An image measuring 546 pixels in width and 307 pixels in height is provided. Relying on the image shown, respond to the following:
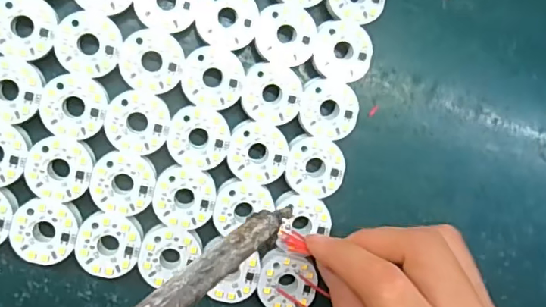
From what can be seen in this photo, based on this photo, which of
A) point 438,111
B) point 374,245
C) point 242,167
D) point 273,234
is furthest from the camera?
point 438,111

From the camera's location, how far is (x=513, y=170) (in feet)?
1.00

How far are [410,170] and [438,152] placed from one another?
1.8 cm

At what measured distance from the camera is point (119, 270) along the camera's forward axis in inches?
10.05

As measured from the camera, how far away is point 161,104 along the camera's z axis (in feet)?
0.86

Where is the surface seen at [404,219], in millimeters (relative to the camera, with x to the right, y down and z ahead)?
(73, 37, 295)

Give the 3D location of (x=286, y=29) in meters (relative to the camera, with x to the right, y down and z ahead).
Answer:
(0.006, -0.063, 0.275)

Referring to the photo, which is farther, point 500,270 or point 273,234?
point 500,270

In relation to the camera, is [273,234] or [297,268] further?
[297,268]

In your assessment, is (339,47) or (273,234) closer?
(273,234)

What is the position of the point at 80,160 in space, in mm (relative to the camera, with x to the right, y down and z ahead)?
(-94, 4, 254)

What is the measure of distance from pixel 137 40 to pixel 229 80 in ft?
0.16

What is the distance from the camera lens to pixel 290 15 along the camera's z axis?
0.28 meters

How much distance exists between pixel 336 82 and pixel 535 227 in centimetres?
14.5

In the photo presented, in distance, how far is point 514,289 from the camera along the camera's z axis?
0.996ft

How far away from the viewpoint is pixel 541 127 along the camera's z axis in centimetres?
30.9

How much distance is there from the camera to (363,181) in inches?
11.44

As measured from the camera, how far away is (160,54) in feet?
0.86

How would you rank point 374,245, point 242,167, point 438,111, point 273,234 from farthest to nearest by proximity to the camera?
point 438,111 > point 242,167 > point 374,245 > point 273,234

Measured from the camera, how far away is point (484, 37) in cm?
30.6

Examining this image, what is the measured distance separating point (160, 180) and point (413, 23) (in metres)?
0.16

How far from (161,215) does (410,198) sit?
13.6 centimetres

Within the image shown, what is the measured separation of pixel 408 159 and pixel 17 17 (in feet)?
0.69
